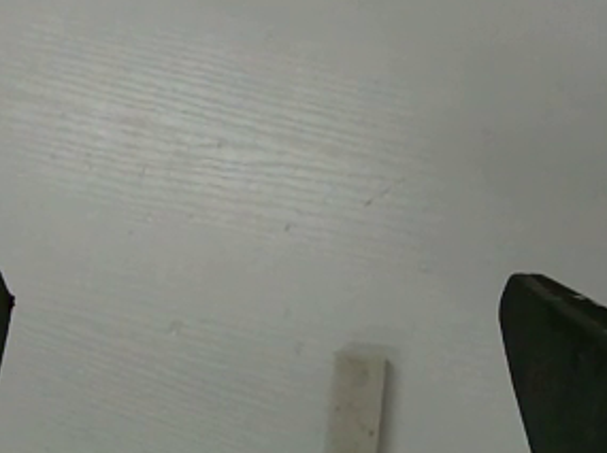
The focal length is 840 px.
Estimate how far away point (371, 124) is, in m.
0.363
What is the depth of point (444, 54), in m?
0.366
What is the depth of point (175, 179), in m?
0.373
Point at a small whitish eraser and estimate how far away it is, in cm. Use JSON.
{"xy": [363, 373], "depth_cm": 33.0}
